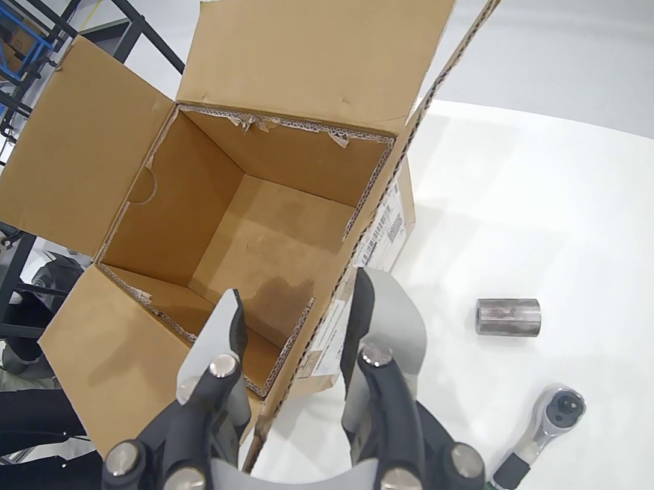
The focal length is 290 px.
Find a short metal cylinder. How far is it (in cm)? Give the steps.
Pixel: (508, 318)
Opposite edges: (475, 318), (541, 318)
Apparent span = 541 − 475 = 66 px
Physical span ≈ 5.8 cm
Distance = focal length × physical span / apparent span = 290 × 5.8 / 66 = 25.5 cm
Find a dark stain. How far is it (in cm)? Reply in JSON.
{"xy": [285, 289], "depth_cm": 41.0}
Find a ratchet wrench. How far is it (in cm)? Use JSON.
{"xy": [539, 437], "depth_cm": 26.8}
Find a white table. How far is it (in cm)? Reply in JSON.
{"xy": [561, 201], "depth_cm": 29.7}
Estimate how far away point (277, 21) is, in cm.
27.7
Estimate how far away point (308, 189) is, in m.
0.413
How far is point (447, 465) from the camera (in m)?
0.065
